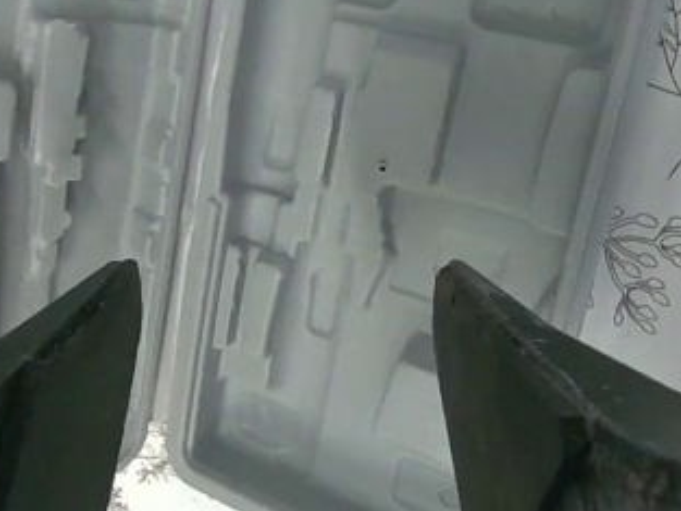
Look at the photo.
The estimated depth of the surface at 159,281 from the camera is 0.299 metres.
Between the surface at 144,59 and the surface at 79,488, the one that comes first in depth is the surface at 79,488.
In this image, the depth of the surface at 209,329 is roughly 0.300 metres.
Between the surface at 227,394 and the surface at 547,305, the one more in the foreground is the surface at 547,305.
